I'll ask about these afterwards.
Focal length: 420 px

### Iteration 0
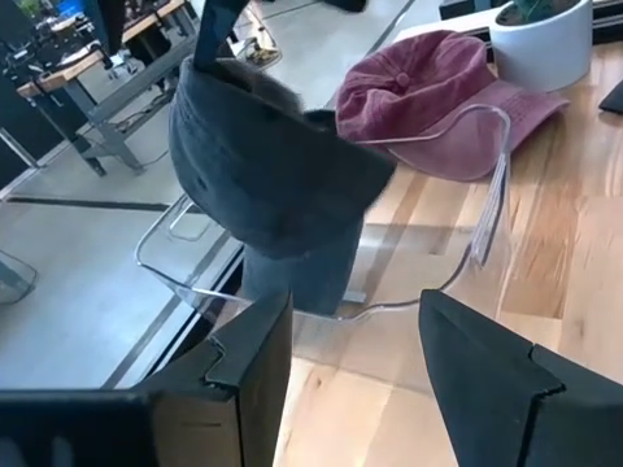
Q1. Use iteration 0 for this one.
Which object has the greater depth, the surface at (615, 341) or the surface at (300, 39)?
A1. The surface at (300, 39)

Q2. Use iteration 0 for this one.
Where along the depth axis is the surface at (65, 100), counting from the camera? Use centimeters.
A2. 302.1 cm


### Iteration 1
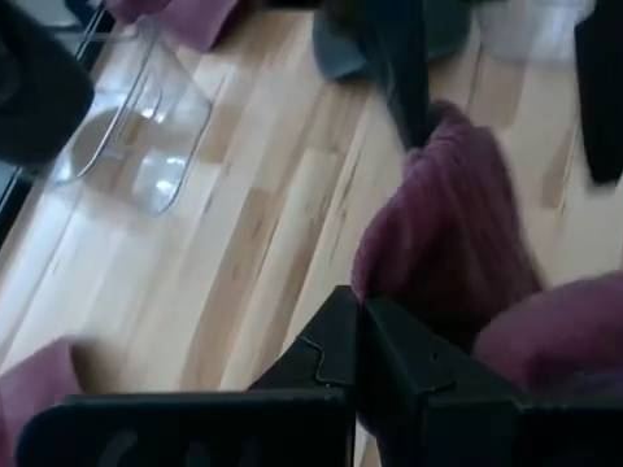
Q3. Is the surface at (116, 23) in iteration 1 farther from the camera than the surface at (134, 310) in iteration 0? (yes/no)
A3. No

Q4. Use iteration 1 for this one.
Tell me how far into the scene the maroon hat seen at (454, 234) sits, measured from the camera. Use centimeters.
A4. 11.9 cm

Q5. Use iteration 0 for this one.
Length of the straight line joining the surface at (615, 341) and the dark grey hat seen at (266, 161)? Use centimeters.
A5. 22.6 cm

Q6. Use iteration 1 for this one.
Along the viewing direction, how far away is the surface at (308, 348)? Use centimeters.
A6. 7.2 cm

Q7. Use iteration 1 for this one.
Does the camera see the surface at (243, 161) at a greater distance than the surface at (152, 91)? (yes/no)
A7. No

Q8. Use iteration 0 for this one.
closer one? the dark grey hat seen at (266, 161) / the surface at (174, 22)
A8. The dark grey hat seen at (266, 161)

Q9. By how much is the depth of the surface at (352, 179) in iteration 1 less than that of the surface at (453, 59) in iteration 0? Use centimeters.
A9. 8.3 cm

